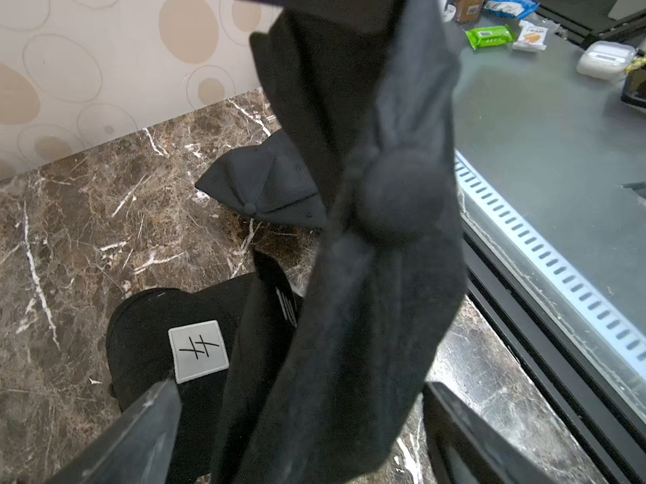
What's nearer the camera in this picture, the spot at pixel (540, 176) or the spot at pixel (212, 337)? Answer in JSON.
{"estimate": "spot at pixel (212, 337)"}
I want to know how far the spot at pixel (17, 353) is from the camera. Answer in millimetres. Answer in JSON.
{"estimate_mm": 302}
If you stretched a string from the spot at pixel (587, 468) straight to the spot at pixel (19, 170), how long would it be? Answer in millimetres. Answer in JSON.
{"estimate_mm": 943}
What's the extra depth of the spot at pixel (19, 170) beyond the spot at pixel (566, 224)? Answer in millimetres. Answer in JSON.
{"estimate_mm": 105}
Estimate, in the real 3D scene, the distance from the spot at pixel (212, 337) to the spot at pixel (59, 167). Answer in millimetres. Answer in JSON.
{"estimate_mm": 461}
